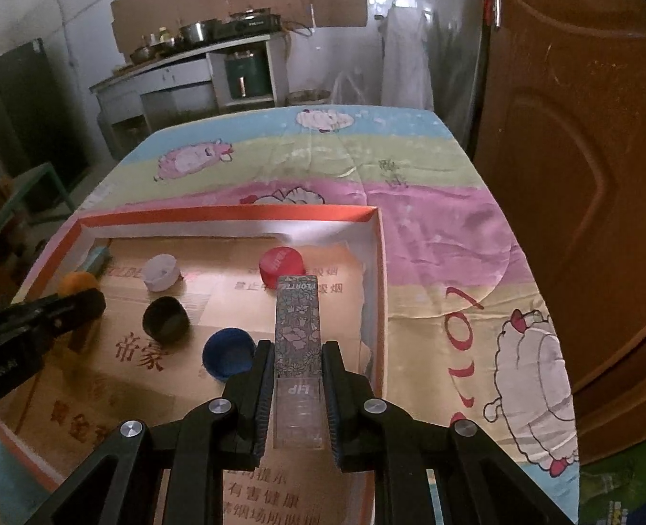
* **the spot at <315, 315> z distance from camera (cm):** 12.9
* **direct distance the spot at <355, 214>–the spot at <171, 342> (cm):** 15.1
* **range offset the spot at <160, 39> behind the spot at <355, 214> (cm):** 114.7
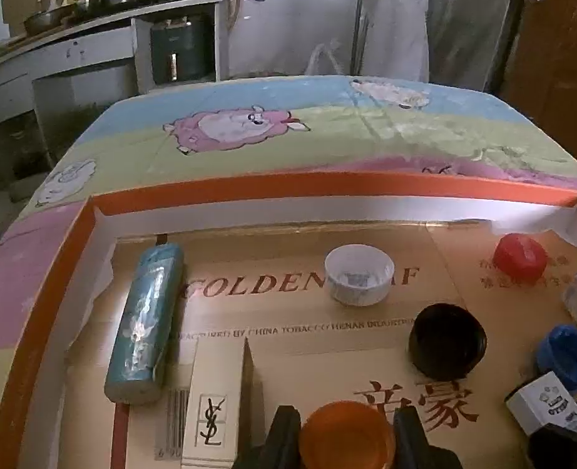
* **the spot at <214, 59> z distance from camera (cm):** 147.9
* **direct distance the spot at <154, 217>–the spot at <96, 337> (cm):** 7.2
